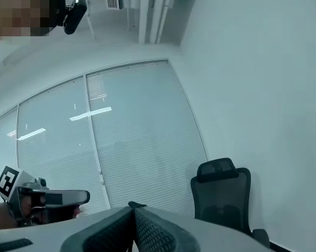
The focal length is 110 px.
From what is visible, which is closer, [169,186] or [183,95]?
[169,186]

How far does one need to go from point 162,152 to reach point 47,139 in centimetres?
130.4

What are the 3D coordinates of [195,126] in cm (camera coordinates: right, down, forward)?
(43.3, -0.7, 132.3)

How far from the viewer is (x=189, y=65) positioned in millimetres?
1589

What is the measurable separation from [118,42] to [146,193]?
2.114 meters

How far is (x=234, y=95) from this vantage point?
3.247 feet

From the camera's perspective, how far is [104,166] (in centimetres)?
96.7

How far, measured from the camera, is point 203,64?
1318 millimetres

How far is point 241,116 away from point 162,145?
2.548ft

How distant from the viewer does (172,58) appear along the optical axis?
1617mm

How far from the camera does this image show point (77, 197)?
0.469ft

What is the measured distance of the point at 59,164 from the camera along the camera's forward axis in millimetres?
863

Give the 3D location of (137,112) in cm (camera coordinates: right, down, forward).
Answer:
(-21.6, -15.0, 122.8)

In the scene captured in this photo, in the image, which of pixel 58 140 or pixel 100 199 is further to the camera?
pixel 58 140

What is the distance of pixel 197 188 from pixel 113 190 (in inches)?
31.48

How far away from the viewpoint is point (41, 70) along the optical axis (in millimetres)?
1217
